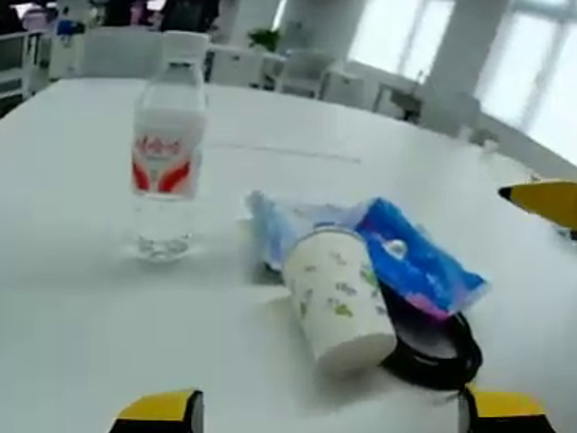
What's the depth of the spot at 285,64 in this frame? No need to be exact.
3.0 m.
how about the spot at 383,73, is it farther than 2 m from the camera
Yes.
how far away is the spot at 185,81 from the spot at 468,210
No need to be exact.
0.5 m.
